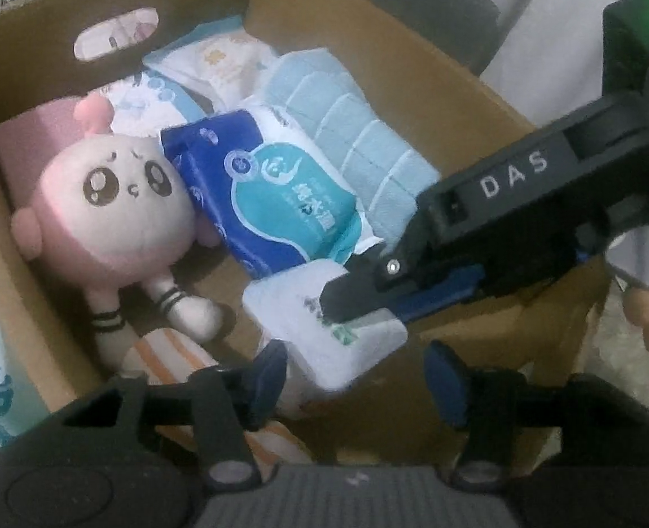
measured depth of the point at (245, 81): 279 mm.
Distance (the point at (227, 450), the point at (245, 81)): 271 mm.
camera-to-point at (149, 481) distance: 56 mm.
the point at (255, 339) vs the point at (84, 190) nearer: The point at (84, 190).
depth order the point at (227, 450) vs the point at (547, 14) - farther: The point at (547, 14).
depth to the point at (241, 8): 321 mm.
